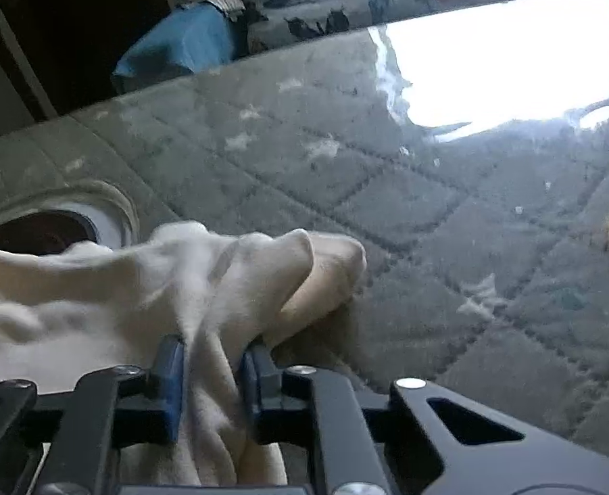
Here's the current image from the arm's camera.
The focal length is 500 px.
Camera distance of the counter located at (482, 232)? Use mm. Number only. -> 218
From where this photo was taken, how far away is point (457, 180)? Use mm. Number only. -> 251
What's the range from the camera to point (502, 44)? Use mm. Number only. -> 359
quick q: point (191, 8) under 1900 millimeters from the cam? (Y/N) -> Y
